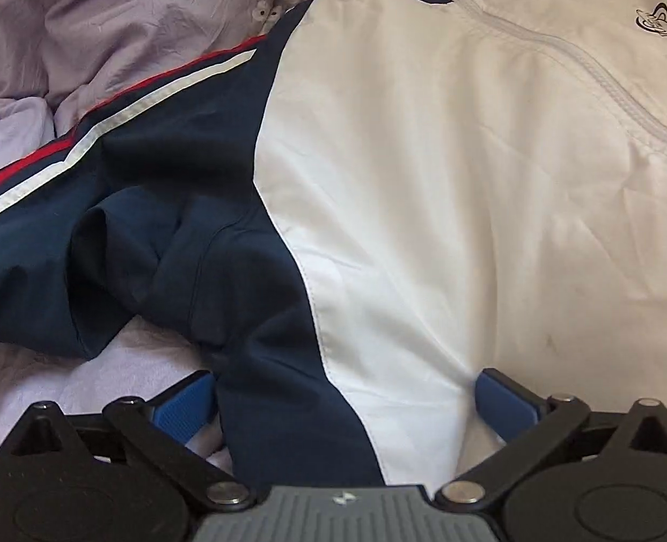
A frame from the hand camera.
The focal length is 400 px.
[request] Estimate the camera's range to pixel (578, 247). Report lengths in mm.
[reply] Approximately 119 millimetres.
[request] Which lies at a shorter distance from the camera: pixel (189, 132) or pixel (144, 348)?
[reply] Pixel (144, 348) is the nearer one.
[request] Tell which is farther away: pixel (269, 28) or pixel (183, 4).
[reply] That would be pixel (269, 28).
